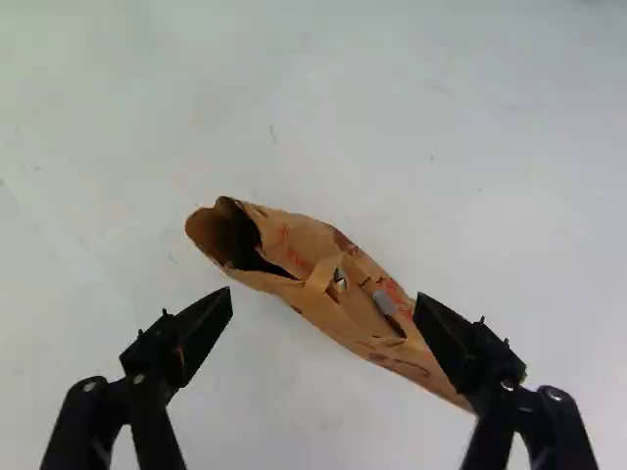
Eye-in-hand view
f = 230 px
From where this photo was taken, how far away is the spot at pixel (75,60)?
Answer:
around 56.0 cm
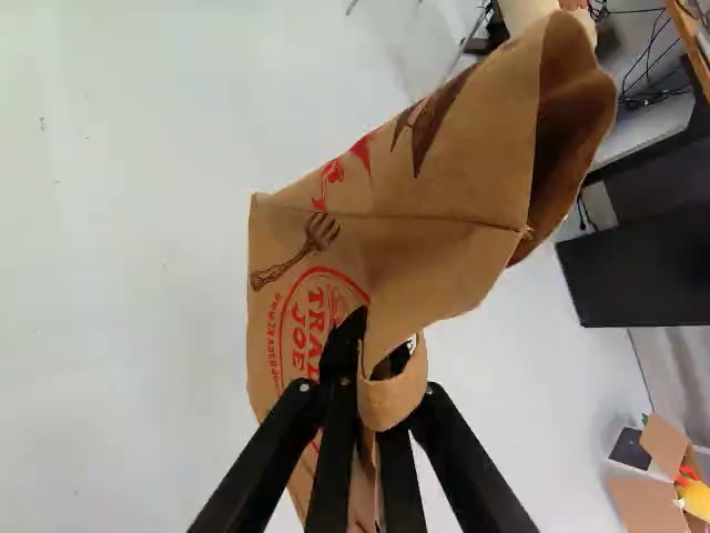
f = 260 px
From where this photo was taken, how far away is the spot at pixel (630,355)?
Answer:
around 153.6 cm
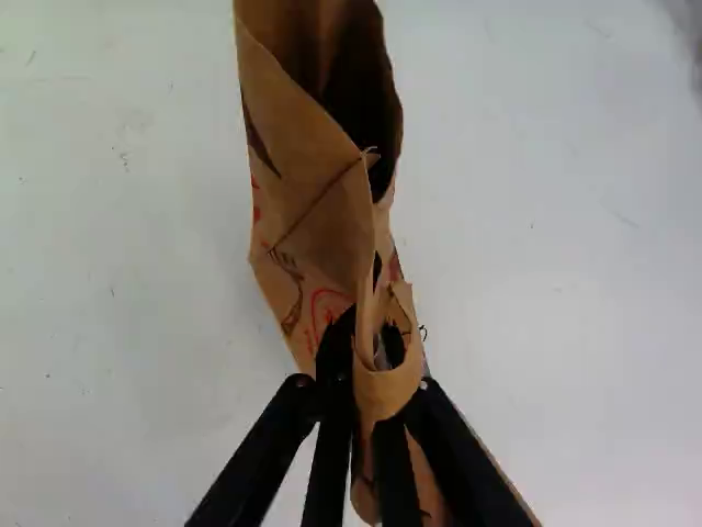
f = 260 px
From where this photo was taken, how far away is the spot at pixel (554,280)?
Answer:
around 54.7 cm
